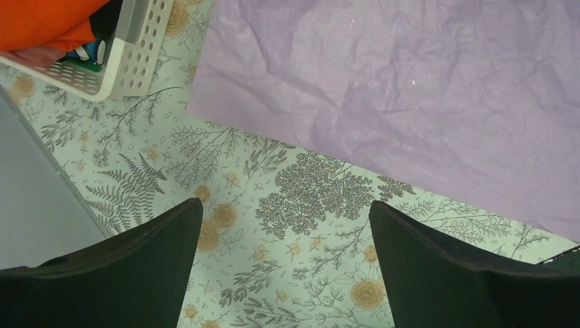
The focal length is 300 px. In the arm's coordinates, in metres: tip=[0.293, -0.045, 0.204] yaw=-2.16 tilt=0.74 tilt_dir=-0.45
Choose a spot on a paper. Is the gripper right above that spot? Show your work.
Paper: pixel (423, 88)
Going straight down, the gripper lands at: (311, 159)
Gap right in the image ≈ 0.118 m
Gap up in the image ≈ 0.079 m
Image right, in the arm's axes = (cos(yaw), sin(yaw)) = (cos(-2.16), sin(-2.16)) = (-0.556, -0.831)
Image up, in the arm's axes = (-sin(yaw), cos(yaw)) = (0.831, -0.556)
Move = gap right × image right + gap up × image up = 0.118 × (-0.556, -0.831) + 0.079 × (0.831, -0.556) = (0.000, -0.142) m
New position = tip + move = (0.293, -0.045) + (0.000, -0.142) = (0.293, -0.187) m
Distance to move = √(0.000² + (-0.142)²) = 0.142 m
Lined up (within 0.02 m)? 0.142 ≥ 0.02, so no
